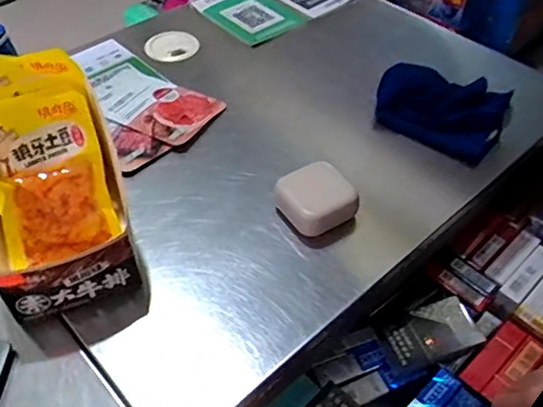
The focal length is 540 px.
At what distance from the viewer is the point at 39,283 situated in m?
0.388

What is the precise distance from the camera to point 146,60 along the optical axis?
691 millimetres

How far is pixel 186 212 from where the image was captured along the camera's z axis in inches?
19.54

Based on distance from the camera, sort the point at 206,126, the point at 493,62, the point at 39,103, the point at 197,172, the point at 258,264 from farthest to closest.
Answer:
the point at 493,62
the point at 206,126
the point at 197,172
the point at 258,264
the point at 39,103

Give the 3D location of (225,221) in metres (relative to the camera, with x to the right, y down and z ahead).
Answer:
(-0.042, 0.017, 0.494)

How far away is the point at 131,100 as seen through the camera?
0.607 meters

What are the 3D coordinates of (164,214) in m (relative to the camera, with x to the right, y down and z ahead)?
(-0.098, 0.010, 0.491)

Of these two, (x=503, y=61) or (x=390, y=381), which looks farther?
(x=503, y=61)

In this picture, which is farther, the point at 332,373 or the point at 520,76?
the point at 520,76

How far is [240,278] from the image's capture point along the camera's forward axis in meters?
0.454

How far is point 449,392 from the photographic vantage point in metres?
0.497

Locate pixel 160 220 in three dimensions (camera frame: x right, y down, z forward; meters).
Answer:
(-0.101, 0.015, 0.487)

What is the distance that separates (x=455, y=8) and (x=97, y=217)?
1.954m

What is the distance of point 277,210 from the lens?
49.5cm

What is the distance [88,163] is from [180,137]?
14.8cm

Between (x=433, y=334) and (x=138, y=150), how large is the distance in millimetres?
346

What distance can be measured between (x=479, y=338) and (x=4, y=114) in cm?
46.4

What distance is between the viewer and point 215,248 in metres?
0.474

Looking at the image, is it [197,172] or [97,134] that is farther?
[197,172]

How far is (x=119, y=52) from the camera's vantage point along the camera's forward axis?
0.681m

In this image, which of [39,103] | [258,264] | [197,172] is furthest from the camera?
[197,172]

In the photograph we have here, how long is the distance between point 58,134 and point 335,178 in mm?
242

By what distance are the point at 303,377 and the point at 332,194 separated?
0.169 meters
